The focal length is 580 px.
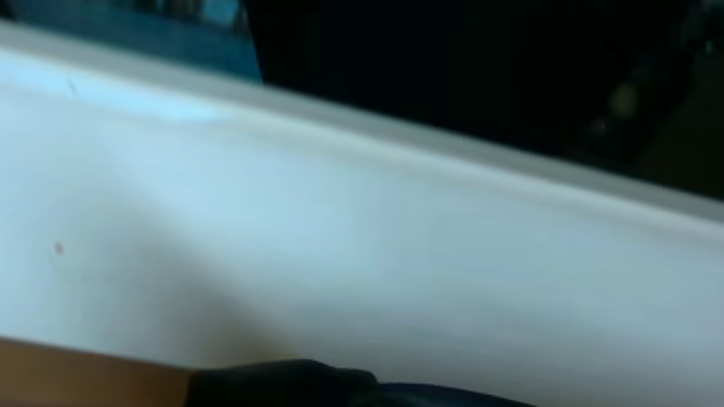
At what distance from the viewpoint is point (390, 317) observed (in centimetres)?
64.6

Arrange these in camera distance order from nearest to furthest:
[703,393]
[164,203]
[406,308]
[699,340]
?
[164,203] → [406,308] → [699,340] → [703,393]

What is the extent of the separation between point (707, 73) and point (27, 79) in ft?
2.199

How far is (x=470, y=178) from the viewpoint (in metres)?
0.529

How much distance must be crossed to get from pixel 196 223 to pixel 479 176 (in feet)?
0.882

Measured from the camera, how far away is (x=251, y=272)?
59.3 cm

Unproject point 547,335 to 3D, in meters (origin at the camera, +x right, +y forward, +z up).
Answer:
(0.213, 0.680, -0.153)

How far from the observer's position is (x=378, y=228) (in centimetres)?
56.2

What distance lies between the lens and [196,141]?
1.615 feet

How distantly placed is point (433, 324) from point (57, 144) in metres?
0.427

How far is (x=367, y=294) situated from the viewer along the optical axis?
2.038 feet

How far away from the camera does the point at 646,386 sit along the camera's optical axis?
0.761 meters

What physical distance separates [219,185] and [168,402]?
30.3 centimetres

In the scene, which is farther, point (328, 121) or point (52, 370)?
point (52, 370)

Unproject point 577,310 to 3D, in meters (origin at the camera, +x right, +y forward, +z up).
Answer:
(0.238, 0.654, -0.119)

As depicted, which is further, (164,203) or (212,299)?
(212,299)

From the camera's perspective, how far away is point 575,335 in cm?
68.3

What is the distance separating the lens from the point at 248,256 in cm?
58.0

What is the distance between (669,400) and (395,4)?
633 millimetres

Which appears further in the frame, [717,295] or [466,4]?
[717,295]

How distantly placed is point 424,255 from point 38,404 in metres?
0.452

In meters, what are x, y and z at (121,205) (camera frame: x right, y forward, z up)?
(-0.228, 0.534, -0.002)

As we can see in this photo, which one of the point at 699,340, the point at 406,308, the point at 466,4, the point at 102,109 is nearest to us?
the point at 102,109
